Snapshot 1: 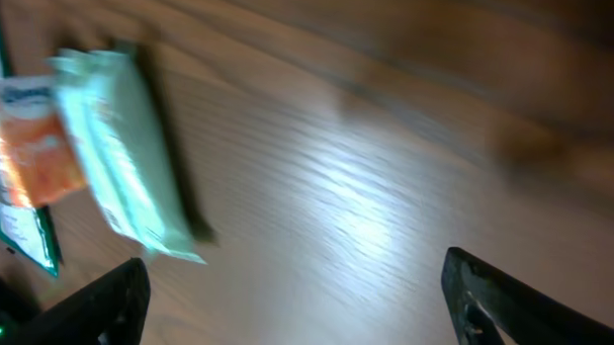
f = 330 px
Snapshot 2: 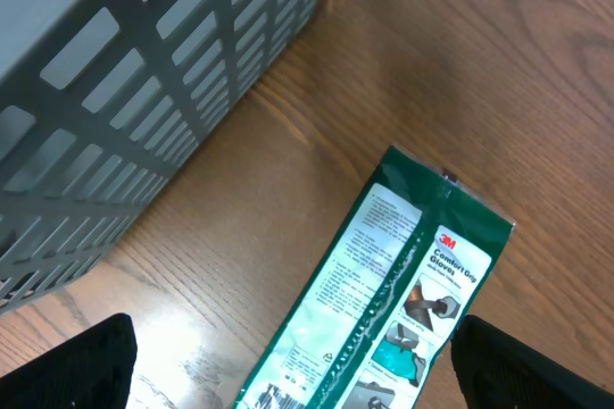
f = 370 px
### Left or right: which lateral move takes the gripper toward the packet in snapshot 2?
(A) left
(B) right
(B) right

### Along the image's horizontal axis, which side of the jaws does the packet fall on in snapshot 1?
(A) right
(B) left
(B) left

